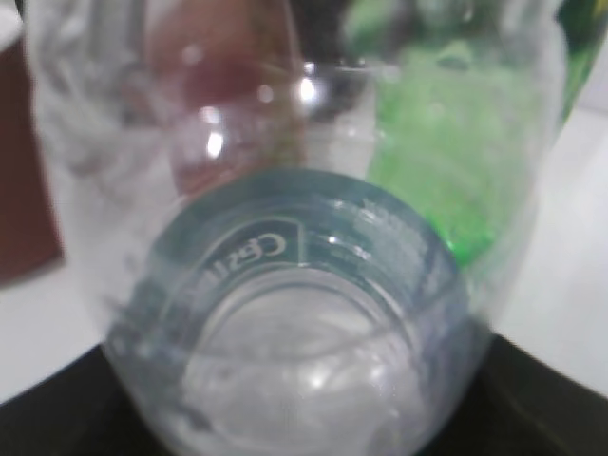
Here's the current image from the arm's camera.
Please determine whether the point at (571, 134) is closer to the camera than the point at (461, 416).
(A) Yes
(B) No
B
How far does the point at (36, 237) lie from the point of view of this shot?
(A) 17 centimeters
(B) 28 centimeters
A
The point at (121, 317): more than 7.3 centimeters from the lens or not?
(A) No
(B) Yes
B
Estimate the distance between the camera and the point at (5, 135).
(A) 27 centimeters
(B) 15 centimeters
B
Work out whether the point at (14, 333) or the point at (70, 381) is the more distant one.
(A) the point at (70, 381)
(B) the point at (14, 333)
B
